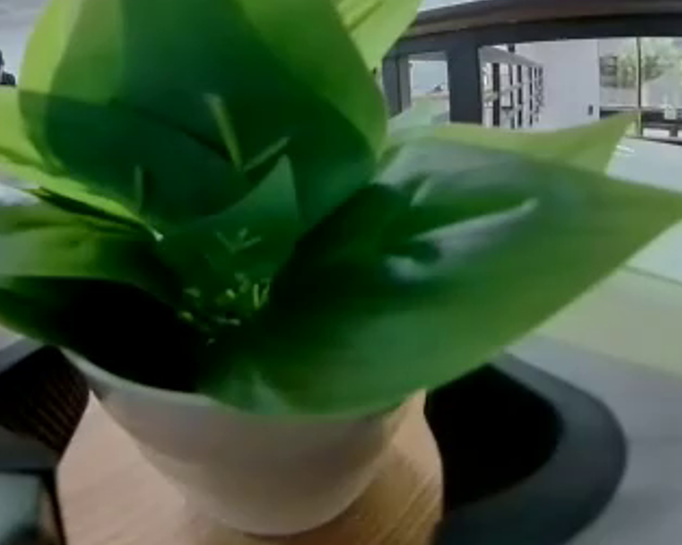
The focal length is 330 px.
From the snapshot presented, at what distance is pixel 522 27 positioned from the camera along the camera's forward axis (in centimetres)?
42.4

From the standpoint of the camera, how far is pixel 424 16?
1.588 ft

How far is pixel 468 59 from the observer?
505 mm

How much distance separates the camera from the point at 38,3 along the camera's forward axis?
234.4cm
